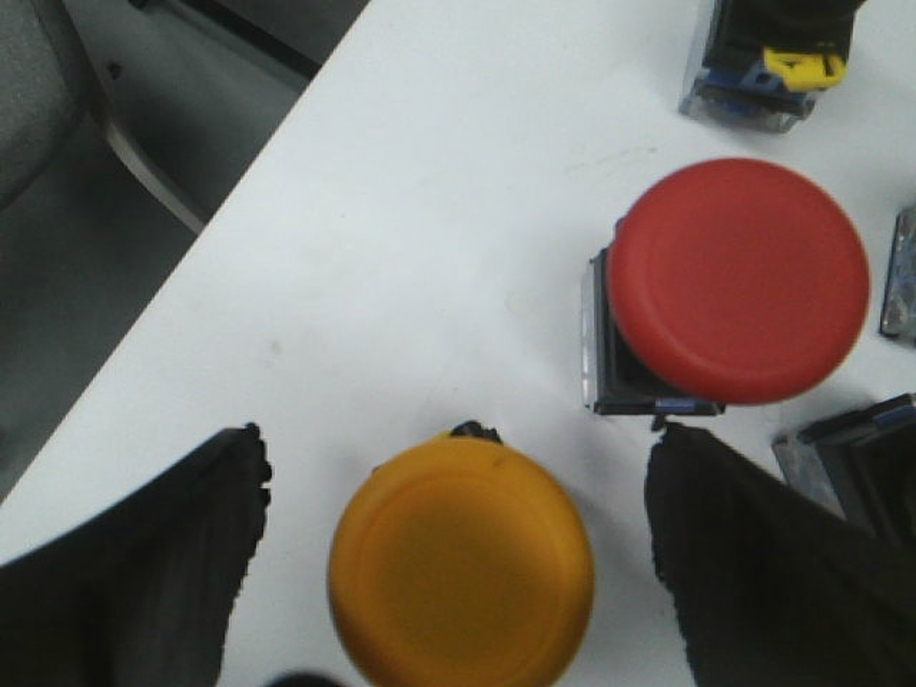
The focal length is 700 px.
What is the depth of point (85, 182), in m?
1.007
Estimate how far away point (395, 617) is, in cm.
9.8
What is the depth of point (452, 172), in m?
0.190
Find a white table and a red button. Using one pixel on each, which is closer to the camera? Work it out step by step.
White table: pixel (414, 213), depth ≈ 18.9 cm
Red button: pixel (737, 281), depth ≈ 10.5 cm
Depths: 10.5 < 18.9
Answer: red button
